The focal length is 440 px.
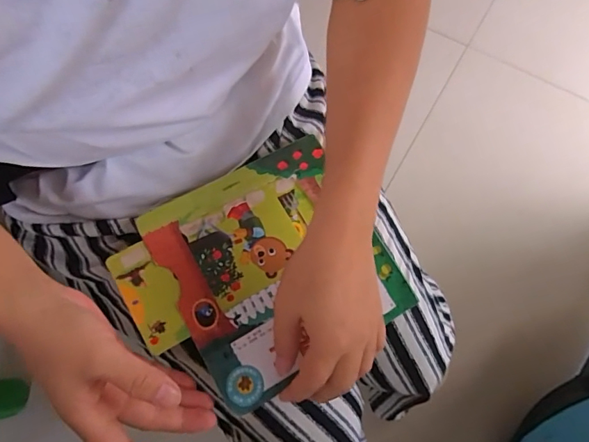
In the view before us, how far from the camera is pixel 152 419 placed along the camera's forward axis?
0.315 meters

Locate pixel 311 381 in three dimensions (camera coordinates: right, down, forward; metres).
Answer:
(0.012, 0.114, 0.316)

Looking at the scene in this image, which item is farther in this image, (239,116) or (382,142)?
(239,116)

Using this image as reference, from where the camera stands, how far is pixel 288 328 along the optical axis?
319 mm

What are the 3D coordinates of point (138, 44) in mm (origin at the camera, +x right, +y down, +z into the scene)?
(-89, -101, 246)

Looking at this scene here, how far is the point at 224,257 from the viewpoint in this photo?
14.66 inches

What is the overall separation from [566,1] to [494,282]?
1122 mm

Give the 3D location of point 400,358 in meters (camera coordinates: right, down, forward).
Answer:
(0.096, 0.123, 0.401)

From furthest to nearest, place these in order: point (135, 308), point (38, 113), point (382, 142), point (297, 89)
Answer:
point (297, 89)
point (135, 308)
point (382, 142)
point (38, 113)

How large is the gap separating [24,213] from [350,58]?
0.321 metres

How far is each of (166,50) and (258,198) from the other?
0.159 metres

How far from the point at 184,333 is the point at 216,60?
21.2cm

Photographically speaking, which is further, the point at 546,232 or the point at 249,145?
the point at 546,232

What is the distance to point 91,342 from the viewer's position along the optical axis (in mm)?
280

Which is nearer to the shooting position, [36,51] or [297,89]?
[36,51]

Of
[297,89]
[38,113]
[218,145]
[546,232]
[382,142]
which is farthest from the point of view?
[546,232]

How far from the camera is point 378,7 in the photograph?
0.311m

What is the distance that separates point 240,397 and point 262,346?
4.1 centimetres

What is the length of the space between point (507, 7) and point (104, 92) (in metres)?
1.693

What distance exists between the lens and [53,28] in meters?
0.211

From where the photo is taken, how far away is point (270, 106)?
425mm

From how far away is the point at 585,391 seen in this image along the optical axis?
69.6 cm

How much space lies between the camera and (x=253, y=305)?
36.4 cm
